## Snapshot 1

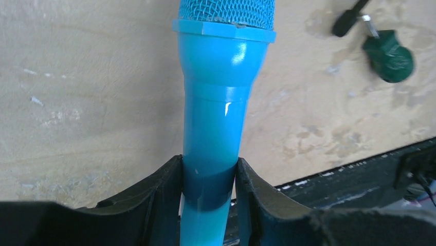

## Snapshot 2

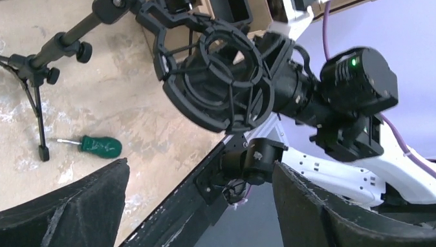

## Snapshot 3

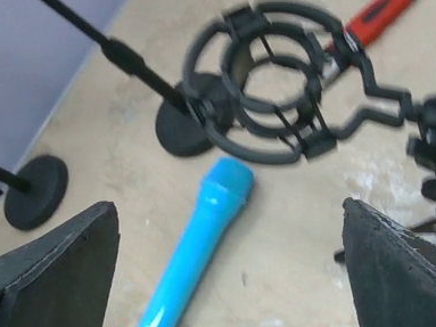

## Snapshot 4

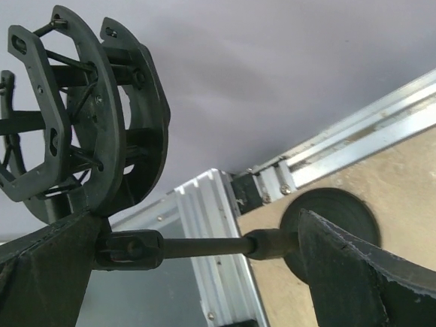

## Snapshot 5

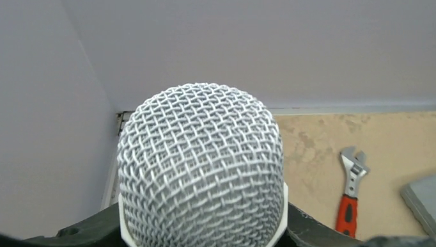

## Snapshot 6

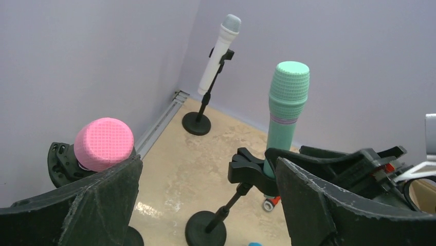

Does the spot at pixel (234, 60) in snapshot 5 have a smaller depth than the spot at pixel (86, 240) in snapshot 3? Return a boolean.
False
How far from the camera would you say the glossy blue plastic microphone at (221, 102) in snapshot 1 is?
10.7 cm
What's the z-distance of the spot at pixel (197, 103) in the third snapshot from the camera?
26.3 cm
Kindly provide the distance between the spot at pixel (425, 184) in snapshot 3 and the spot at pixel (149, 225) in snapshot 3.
35.3 cm
